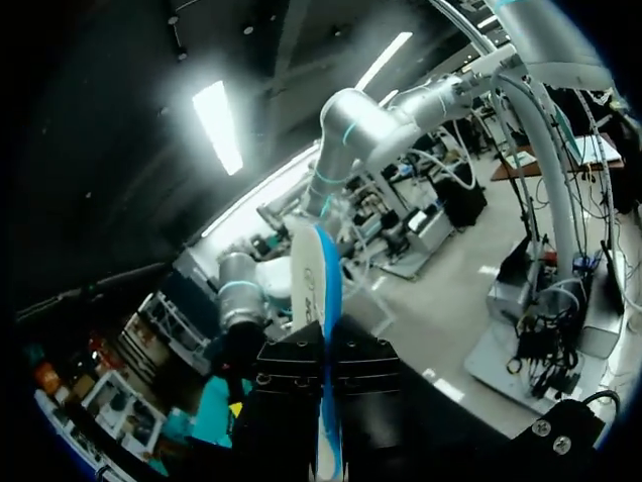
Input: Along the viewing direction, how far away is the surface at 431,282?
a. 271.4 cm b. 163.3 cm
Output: b
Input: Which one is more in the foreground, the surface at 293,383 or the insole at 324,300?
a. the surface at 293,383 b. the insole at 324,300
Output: a
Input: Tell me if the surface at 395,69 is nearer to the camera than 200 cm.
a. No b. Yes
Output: a
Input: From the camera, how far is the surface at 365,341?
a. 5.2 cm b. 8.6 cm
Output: b
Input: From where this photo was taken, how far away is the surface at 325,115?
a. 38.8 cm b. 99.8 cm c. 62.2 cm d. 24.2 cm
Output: a
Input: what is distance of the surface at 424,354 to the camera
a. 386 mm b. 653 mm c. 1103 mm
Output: c
